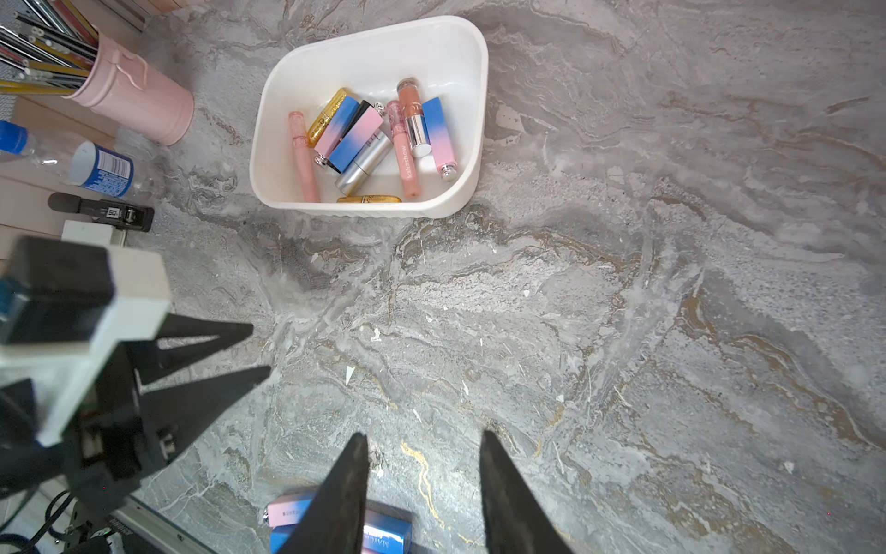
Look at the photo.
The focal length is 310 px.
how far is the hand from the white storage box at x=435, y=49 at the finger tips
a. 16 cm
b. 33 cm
b
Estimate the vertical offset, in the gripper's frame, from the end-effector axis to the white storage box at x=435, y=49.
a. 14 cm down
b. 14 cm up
b
